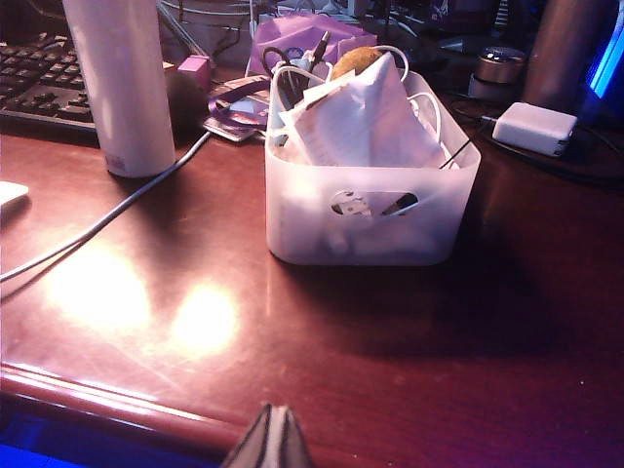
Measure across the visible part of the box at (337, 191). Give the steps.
Physical size ≈ 14.4 cm
Endpoints: (266, 173), (459, 223)
Apparent size = √((459 − 266)² + (223 − 173)²) = 199 px
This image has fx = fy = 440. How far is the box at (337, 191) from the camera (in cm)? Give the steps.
Distance = focal length × physical size / apparent size = 440 × 14.4 / 199 = 31.8 cm
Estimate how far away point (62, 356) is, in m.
0.259
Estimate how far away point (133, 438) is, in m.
0.232
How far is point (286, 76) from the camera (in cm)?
42.3
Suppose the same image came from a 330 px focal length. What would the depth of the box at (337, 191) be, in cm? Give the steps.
Distance = focal length × physical size / apparent size = 330 × 14.4 / 199 = 23.9 cm
